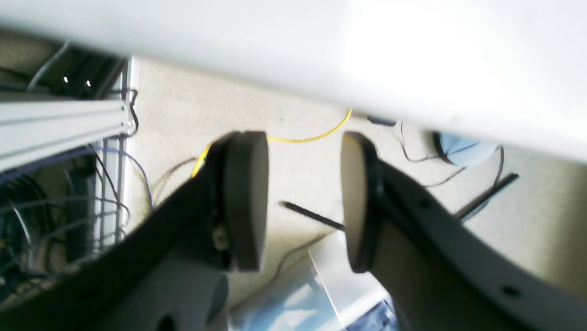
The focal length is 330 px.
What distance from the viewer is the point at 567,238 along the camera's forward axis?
1.180m

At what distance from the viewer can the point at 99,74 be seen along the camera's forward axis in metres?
0.562

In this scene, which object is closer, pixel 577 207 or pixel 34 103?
pixel 34 103

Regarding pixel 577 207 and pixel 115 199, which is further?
pixel 577 207

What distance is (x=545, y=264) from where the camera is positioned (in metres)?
1.181

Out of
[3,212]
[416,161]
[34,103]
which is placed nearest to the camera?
[34,103]

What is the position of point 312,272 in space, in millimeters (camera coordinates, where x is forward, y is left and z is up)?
(903, -52, -291)

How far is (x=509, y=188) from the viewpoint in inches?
42.00

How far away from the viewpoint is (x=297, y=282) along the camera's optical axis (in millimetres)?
916

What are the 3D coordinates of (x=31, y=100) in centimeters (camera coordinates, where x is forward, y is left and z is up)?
(36.1, 27.8, 6.8)

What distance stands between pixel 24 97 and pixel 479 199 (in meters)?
1.137

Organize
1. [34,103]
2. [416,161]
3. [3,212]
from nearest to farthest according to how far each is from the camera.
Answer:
[34,103]
[3,212]
[416,161]

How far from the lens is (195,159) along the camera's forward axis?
82.0cm

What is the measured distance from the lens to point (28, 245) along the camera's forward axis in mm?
750

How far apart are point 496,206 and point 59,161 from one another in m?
1.235

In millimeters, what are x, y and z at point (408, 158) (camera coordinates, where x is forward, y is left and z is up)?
(958, -334, 19)

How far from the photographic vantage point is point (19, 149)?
343mm

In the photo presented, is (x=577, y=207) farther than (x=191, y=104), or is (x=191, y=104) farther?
(x=577, y=207)

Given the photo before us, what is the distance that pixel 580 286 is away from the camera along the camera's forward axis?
4.112ft

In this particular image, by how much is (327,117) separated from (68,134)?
58.4 centimetres

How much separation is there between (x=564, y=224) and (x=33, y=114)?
151.0cm

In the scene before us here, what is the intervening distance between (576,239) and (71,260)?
5.310ft

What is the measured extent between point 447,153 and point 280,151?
47.8 cm
